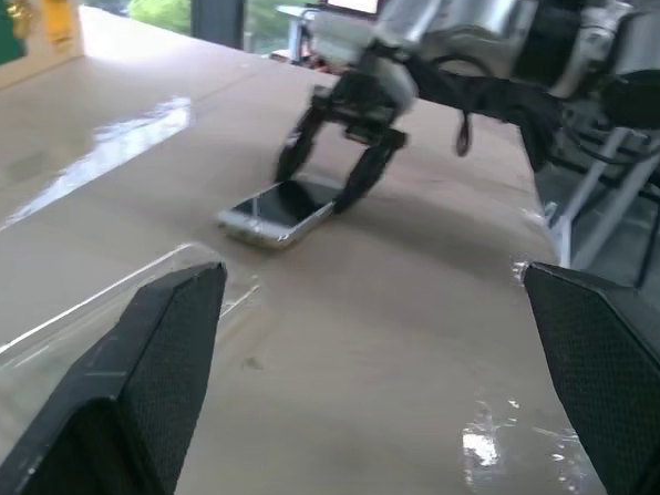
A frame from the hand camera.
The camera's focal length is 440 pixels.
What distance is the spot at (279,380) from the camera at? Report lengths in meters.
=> about 0.205 metres
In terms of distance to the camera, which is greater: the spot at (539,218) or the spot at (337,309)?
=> the spot at (539,218)
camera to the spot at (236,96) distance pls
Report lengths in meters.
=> about 0.489 metres
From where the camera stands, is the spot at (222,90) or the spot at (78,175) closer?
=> the spot at (78,175)
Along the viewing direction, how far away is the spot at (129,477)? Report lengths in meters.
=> about 0.063 metres
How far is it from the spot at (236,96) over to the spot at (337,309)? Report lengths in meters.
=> about 0.333 metres
